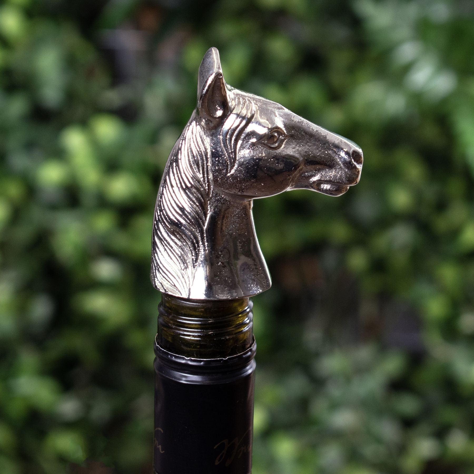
Query: Camera distance of the bottle neck at (x=205, y=327)? (Unit: mm)
Result: 268 millimeters.
Query: Please report the distance between the lens and the horse head bottle stopper. (Unit: mm)
Result: The depth is 263 millimeters.
Query: Depth estimate for the spot at pixel (x=232, y=112), please. (Unit: mm)
Result: Close to 260 millimeters.
Query: How far back from the lens is the spot at pixel (x=207, y=373)? (Unit: mm)
Result: Roughly 267 millimeters.
Query: From the camera, how far is the spot at pixel (x=264, y=156)? (Unit: mm)
Result: Approximately 264 millimeters.
Query: So how far away from us is the spot at pixel (x=265, y=183) in this picture? (Unit: mm)
Result: It's roughly 266 millimeters from the lens.
Query: How far is it from the horse head bottle stopper at (x=230, y=182) over to the bottle neck at (x=205, y=327)? (Unit: mm)
Result: approx 44 millimeters
